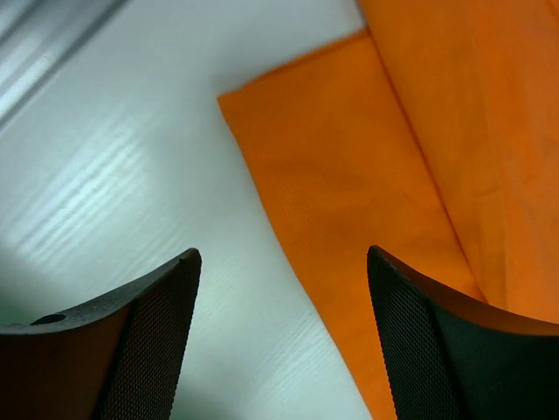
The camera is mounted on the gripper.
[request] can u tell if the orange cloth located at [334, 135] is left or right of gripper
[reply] Right
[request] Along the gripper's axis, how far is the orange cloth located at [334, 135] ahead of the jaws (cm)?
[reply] Roughly 11.1 cm
